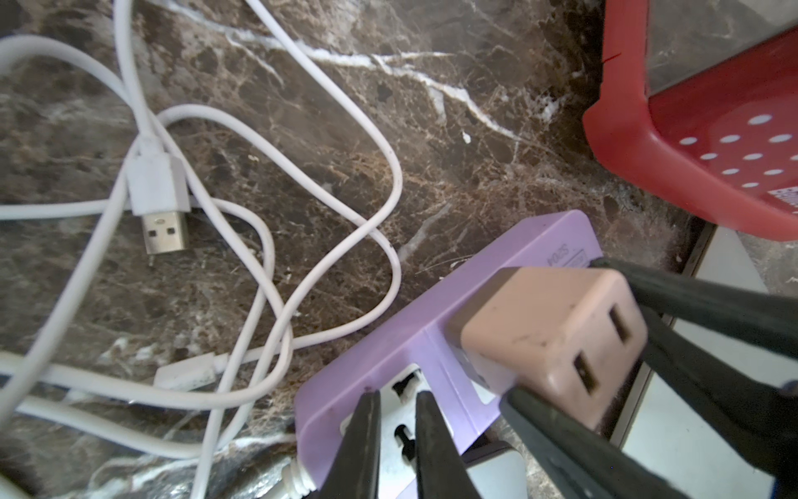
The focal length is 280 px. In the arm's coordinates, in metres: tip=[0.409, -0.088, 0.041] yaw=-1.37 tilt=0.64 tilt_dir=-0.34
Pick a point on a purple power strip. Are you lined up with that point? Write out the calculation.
Purple power strip: at (387, 345)
Where the gripper would land if lowered vertically: (389, 399)
Error right in the picture ≈ 0.002 m
Error up in the picture ≈ 0.016 m
Picture right, in the arm's axes = (cos(yaw), sin(yaw)) = (cos(-1.37), sin(-1.37)) = (0.199, -0.980)
Picture up, in the arm's axes = (-sin(yaw), cos(yaw)) = (0.980, 0.199)
Move = error right × picture right + error up × picture up = 0.002 × (0.199, -0.980) + 0.016 × (0.980, 0.199) = (0.016, 0.001) m
Goal = tip + move = (0.409, -0.088) + (0.016, 0.001) = (0.425, -0.087) m
Length of the move = √(0.016² + 0.001²) = 0.016 m
Lined up (within 0.02 m)? 0.016 < 0.02, so yes
